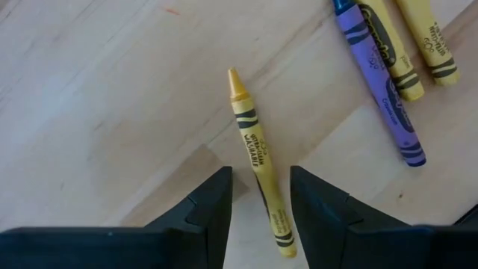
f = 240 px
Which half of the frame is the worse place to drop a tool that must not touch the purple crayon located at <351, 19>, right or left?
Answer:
right
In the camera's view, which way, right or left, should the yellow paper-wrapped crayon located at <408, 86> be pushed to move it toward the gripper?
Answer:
left
